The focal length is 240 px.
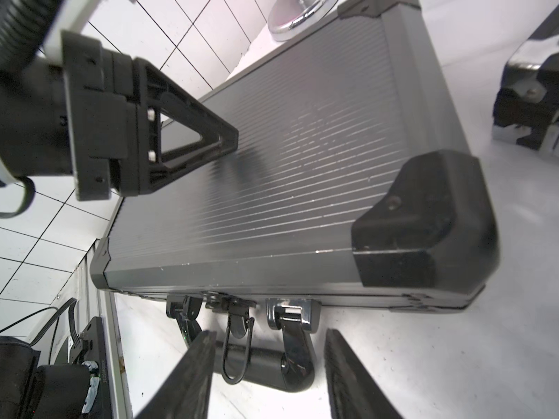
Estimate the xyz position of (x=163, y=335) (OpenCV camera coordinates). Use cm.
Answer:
(-14.5, 14.6, 28.8)

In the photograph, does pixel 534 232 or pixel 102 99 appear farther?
pixel 534 232

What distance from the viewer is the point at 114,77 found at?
107 mm

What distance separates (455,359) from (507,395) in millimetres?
24

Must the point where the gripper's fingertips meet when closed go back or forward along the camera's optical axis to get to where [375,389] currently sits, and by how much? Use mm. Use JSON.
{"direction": "back", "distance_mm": 30}

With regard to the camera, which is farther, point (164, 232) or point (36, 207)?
point (36, 207)

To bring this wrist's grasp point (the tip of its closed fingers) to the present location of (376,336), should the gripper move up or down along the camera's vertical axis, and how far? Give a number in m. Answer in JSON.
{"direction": "down", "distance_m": 0.035}

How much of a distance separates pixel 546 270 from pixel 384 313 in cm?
9.4

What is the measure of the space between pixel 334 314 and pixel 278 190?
0.11 meters

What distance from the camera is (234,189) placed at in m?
0.17

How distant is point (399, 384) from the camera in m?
0.15

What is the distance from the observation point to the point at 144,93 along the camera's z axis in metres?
0.12

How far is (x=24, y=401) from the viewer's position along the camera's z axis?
0.746 feet

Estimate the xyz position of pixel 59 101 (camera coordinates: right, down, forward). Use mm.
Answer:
(-108, -49, 110)

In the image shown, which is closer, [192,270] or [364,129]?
[364,129]

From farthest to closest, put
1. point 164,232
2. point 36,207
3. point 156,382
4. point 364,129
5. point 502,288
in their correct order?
point 36,207 → point 156,382 → point 164,232 → point 502,288 → point 364,129

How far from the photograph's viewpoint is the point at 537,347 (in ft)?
0.44

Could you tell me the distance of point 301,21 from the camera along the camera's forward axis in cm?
40.8

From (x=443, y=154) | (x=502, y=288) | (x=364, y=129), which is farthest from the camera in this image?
(x=502, y=288)

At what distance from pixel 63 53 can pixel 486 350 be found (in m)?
0.26

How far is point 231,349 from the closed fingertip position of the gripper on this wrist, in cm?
14.1

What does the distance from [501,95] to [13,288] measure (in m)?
0.79

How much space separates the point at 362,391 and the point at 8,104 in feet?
0.56

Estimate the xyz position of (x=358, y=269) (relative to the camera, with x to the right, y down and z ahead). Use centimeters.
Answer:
(3.6, 2.6, 11.1)

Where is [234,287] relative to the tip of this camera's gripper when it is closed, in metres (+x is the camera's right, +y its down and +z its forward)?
(-0.027, -0.003, 0.058)

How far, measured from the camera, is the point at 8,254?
43.7 centimetres

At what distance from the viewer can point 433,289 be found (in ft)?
0.33
